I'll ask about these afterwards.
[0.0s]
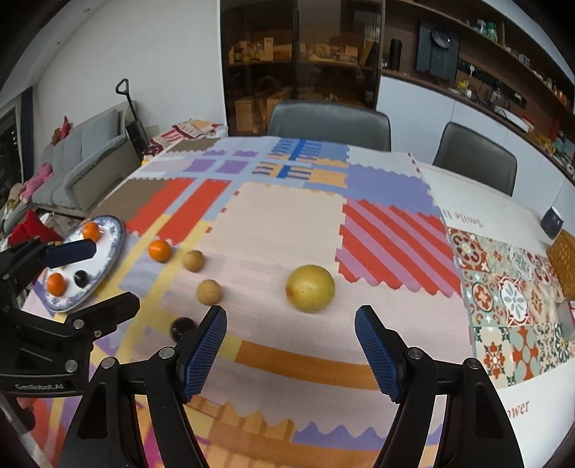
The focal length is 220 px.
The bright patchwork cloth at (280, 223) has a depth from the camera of 32.2 cm.
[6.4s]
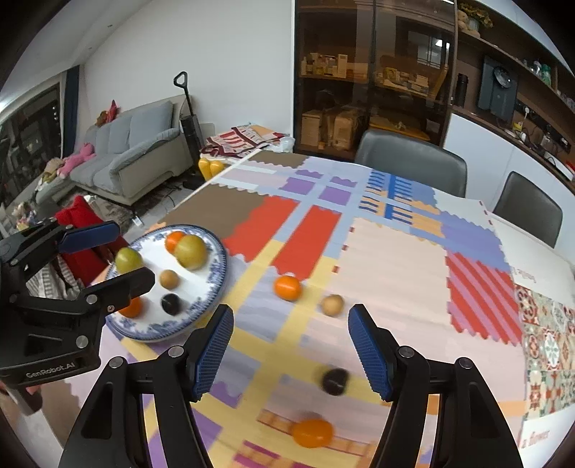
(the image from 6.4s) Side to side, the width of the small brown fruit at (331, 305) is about 2.9 cm.
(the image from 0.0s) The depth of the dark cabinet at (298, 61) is 83.2 cm.
